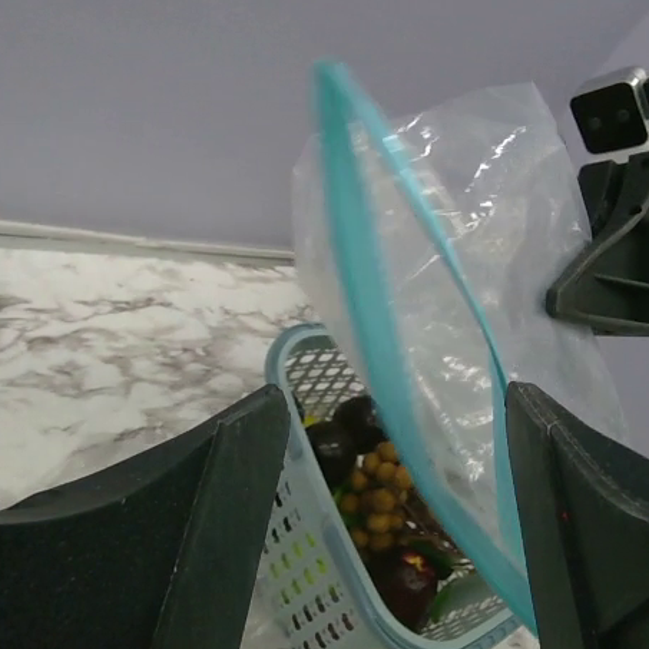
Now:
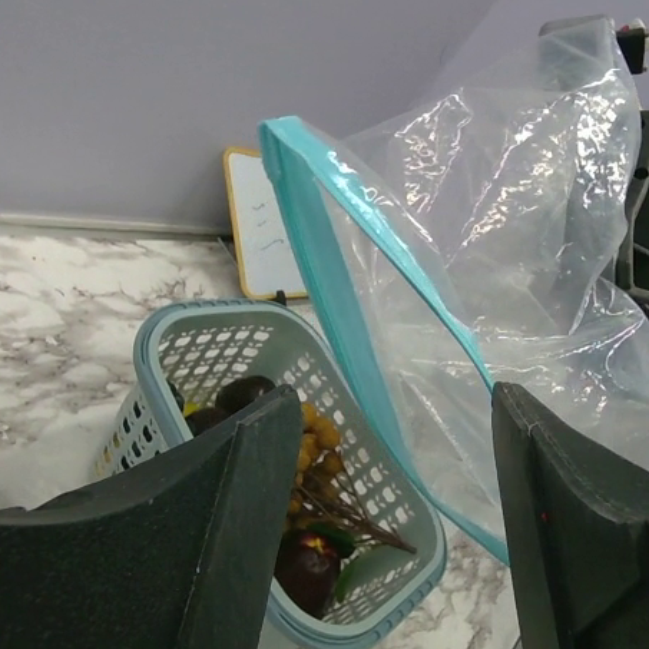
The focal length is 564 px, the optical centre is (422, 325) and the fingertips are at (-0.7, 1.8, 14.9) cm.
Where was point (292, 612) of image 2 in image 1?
[391, 624]
